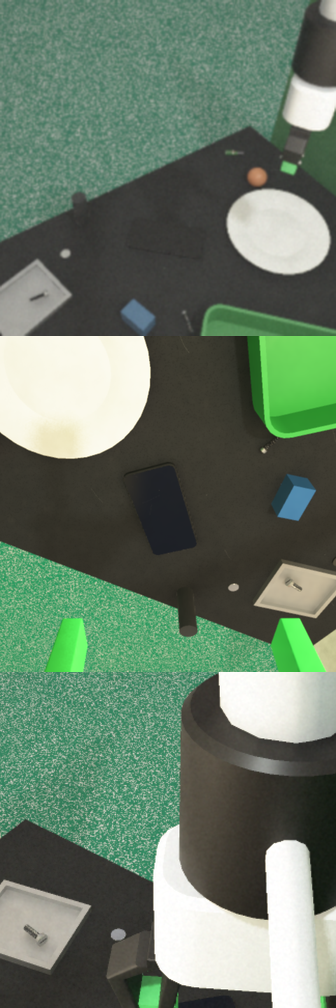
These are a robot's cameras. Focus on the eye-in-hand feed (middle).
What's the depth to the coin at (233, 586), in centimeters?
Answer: 59.6 cm or so.
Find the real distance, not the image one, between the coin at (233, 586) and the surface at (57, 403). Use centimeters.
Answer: Around 40.7 cm.
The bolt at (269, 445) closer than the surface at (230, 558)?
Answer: yes
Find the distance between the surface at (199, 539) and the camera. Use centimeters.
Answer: The depth is 53.6 cm.
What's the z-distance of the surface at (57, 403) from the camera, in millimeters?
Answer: About 404 mm from the camera.
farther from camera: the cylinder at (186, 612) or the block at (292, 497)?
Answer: The cylinder is the more distant one.
